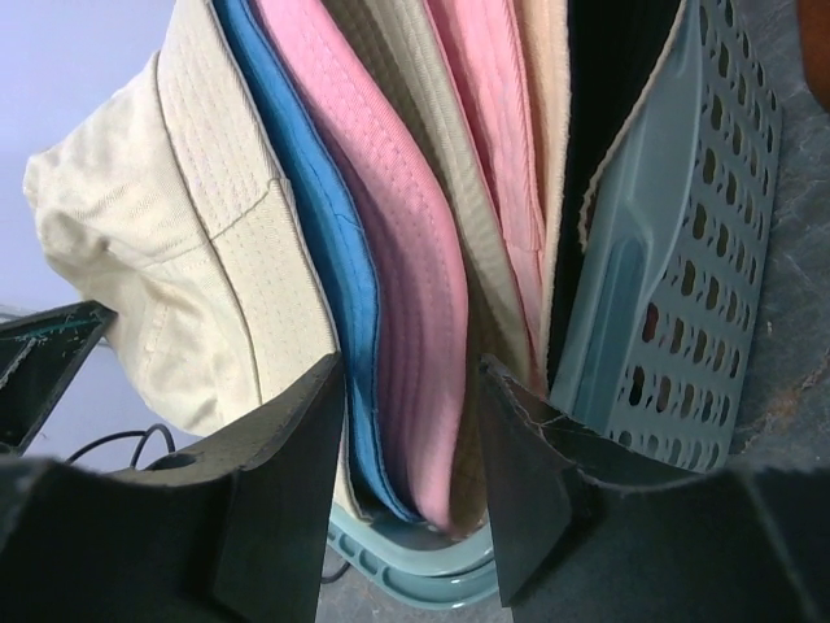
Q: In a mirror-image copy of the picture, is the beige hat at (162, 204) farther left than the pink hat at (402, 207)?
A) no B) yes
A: A
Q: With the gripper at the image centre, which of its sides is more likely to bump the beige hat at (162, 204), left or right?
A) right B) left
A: B
